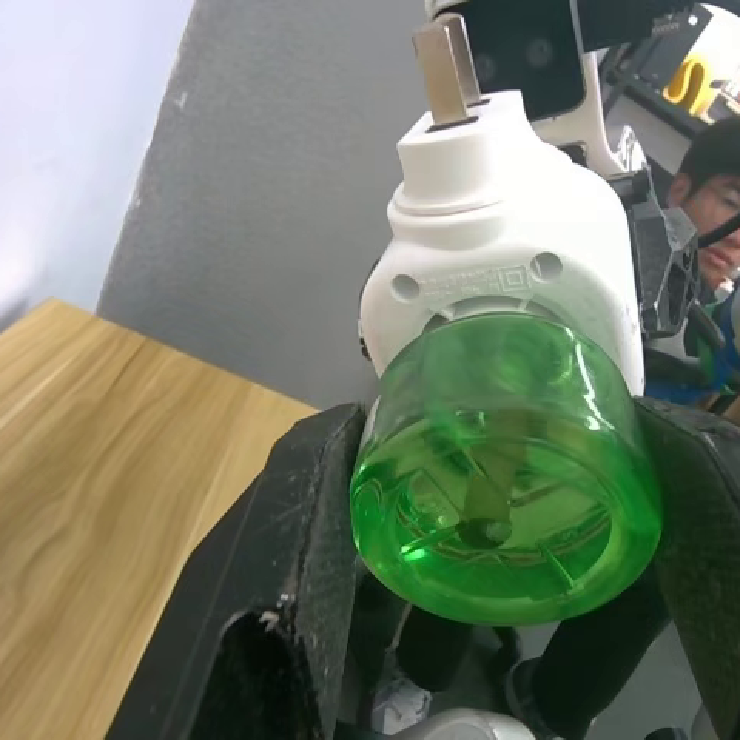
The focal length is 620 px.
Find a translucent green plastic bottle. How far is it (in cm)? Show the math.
Pixel: (507, 504)
Edges: (461, 319), (531, 621)
Apparent span = √((531 - 461)² + (621 - 319)²) = 310 px
Real span ≈ 4.8 cm
Distance from the camera = focal length · real span / apparent span = 620 · 4.8 / 310 = 9.6 cm
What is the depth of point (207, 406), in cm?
53.5
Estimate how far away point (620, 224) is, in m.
0.116
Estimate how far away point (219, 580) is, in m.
0.061
